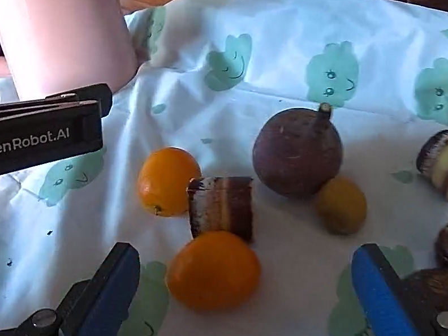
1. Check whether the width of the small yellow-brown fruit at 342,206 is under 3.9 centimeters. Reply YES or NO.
YES
